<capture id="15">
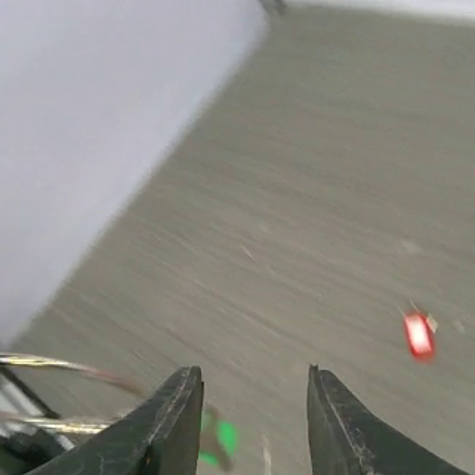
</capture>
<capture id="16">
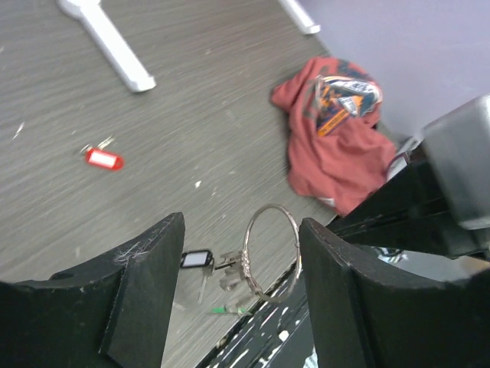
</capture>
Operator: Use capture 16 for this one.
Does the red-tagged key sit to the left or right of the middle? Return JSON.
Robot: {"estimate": "left"}
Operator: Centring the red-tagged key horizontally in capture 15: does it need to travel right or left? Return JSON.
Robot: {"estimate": "left"}
